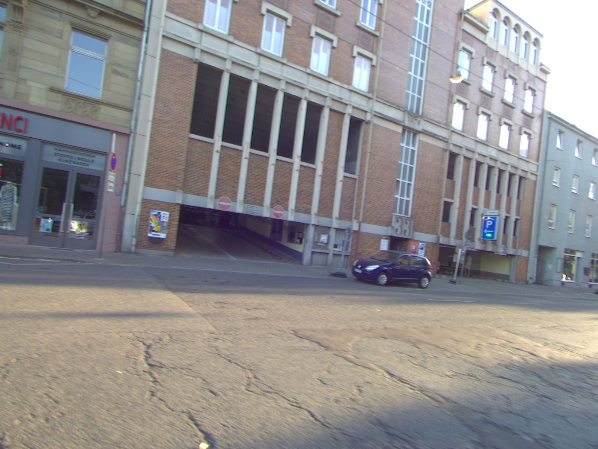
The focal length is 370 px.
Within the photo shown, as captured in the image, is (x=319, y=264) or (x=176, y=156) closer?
(x=176, y=156)

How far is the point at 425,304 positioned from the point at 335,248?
31.9 feet

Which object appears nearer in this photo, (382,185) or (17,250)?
(17,250)

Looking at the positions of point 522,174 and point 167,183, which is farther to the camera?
point 522,174

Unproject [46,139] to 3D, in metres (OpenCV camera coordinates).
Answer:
(-8.75, -2.82, 13.51)

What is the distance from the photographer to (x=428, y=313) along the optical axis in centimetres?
889

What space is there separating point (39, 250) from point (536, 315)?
1620cm

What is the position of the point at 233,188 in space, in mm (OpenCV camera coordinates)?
(-2942, -1537, 16945)

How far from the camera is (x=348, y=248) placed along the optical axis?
16758 mm

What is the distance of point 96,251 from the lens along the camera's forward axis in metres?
14.3

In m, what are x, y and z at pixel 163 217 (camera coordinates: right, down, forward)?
(-5.40, -0.28, 15.16)

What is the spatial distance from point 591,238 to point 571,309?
24311mm

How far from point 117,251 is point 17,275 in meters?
6.81

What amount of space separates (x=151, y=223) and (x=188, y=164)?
9.28 ft

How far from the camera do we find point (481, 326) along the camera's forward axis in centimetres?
811

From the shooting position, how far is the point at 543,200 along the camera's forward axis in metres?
28.4

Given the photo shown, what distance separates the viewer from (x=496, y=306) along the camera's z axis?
12015mm

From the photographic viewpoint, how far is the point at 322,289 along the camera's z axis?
11.4 m

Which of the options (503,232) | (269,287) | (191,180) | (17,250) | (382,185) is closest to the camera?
(269,287)

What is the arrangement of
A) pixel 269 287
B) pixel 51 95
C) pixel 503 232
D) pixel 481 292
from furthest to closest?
1. pixel 503 232
2. pixel 481 292
3. pixel 51 95
4. pixel 269 287

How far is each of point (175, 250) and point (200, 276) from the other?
4.97 meters

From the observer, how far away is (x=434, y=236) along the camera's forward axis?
2288 centimetres

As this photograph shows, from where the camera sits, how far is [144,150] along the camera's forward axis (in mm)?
14987
